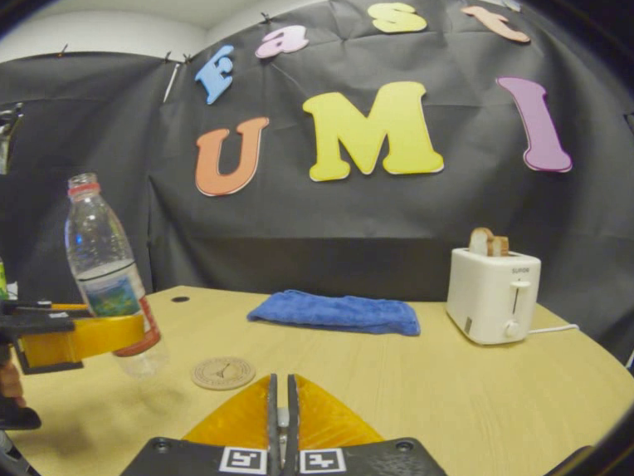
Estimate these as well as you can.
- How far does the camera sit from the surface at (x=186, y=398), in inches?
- I'd estimate 9.2 inches.
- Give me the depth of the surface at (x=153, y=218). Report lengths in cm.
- I'd estimate 96.9 centimetres.
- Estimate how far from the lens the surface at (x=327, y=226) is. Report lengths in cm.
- Maybe 71.8 centimetres.
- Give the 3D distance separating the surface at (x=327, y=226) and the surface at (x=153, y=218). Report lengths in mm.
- That's roughly 765 millimetres.
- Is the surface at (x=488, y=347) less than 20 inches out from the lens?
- Yes
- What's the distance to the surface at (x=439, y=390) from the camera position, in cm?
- That's 25.6 centimetres.
